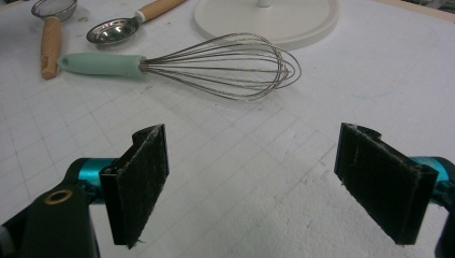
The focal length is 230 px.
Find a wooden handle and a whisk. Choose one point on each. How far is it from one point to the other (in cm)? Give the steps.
Wooden handle: pixel (50, 38), depth ≈ 30.8 cm
Whisk: pixel (234, 67), depth ≈ 26.9 cm
Difference across the image ≈ 24.8 cm
Depth difference = 30.8 - 26.9 = 3.9 cm
Total distance = √(difference across the image² + depth difference²) = √(24.8² + 3.9²) = 25.1 cm
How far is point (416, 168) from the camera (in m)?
0.064
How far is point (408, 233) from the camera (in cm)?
6.8
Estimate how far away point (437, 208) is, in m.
0.156
